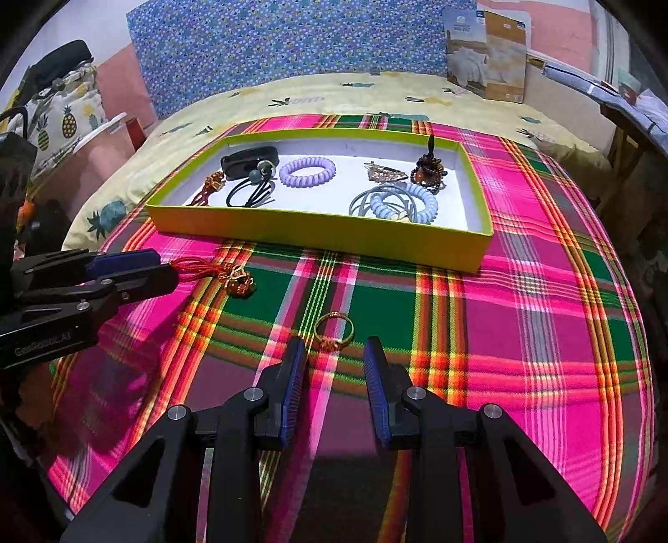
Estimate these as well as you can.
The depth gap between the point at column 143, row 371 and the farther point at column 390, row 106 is 52.1 centimeters.
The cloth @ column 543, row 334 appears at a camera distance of 11.8 centimeters.
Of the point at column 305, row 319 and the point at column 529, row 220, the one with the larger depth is the point at column 529, row 220.
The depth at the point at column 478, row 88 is 87.0 centimeters.
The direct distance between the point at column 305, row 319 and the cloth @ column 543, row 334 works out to 14.9 centimeters.
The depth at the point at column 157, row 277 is 12.5 centimeters.
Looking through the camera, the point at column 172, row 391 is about 11.6 centimeters away.
